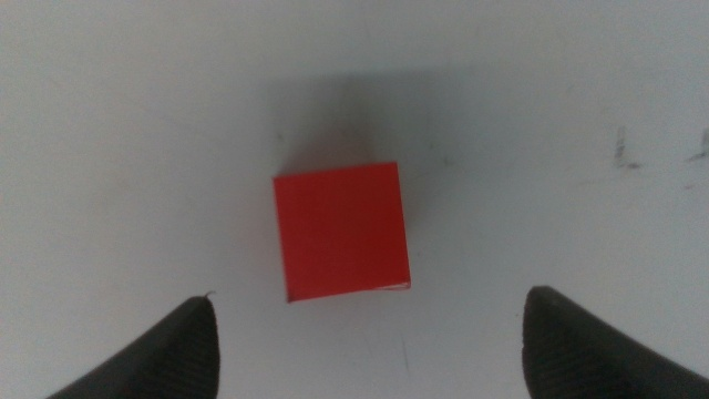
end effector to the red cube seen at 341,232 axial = 3 in
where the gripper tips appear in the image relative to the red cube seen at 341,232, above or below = below
